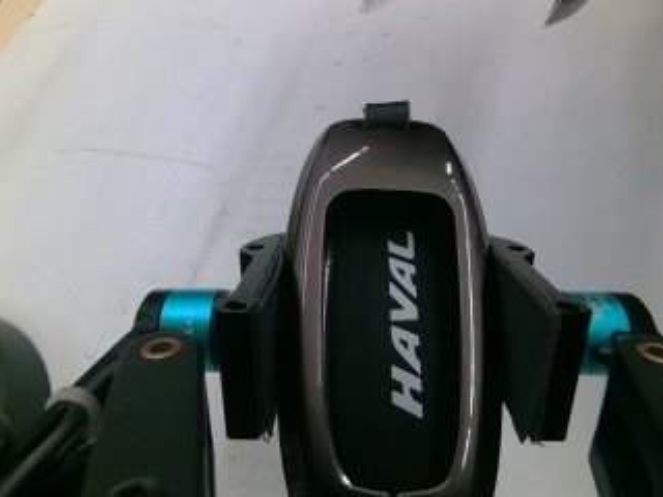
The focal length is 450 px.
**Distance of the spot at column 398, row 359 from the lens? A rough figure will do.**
approx. 9 centimetres

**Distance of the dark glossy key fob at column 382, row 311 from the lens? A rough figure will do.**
approx. 9 centimetres

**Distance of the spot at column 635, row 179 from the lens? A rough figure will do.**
approx. 24 centimetres

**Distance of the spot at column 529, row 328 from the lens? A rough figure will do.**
approx. 8 centimetres

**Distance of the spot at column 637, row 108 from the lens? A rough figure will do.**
approx. 26 centimetres

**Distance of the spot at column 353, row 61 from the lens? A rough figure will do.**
approx. 31 centimetres

